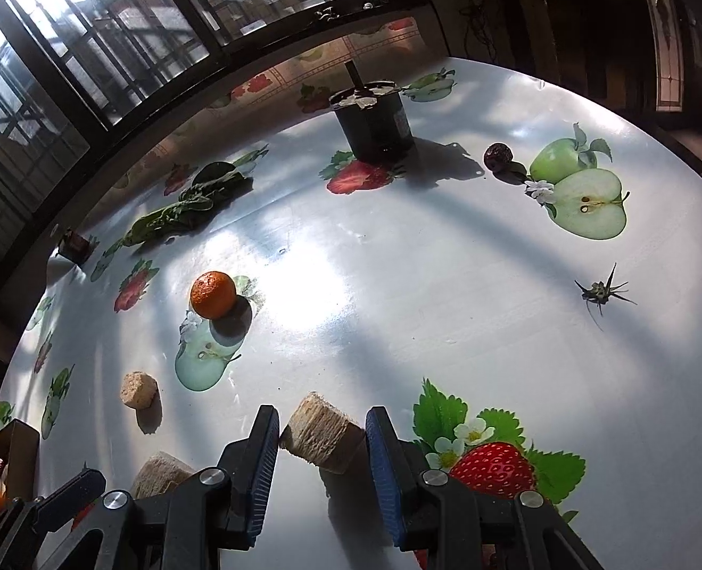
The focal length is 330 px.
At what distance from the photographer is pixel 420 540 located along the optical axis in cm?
5.9

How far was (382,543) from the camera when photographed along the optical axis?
0.316 ft

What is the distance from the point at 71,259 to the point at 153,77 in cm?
90.4

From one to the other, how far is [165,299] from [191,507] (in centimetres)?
23.9

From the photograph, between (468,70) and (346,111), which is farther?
(468,70)

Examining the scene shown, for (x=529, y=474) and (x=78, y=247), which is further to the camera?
(x=78, y=247)

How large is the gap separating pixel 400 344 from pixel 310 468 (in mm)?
72

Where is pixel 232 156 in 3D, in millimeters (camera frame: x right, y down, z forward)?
(-166, -193, 430)

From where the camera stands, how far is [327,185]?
10.72 inches

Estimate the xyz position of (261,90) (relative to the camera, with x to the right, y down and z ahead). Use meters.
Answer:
(-0.133, -0.319, 0.445)

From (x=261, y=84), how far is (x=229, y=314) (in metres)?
0.420

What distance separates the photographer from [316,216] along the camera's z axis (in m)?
0.246

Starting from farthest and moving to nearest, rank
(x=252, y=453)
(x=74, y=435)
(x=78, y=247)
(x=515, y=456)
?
(x=78, y=247)
(x=74, y=435)
(x=515, y=456)
(x=252, y=453)

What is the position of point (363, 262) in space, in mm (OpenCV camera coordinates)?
(7, -13, 197)

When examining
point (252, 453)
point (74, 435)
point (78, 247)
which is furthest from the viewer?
point (78, 247)

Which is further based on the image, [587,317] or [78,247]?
[78,247]

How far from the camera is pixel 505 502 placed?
0.067 meters

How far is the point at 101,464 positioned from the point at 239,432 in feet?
0.454

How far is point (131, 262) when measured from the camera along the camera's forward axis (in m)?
0.349

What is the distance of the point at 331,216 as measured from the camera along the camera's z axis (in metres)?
0.239

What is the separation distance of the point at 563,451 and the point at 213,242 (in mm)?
301

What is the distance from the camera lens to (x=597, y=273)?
135mm

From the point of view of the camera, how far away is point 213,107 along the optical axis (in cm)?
45.2
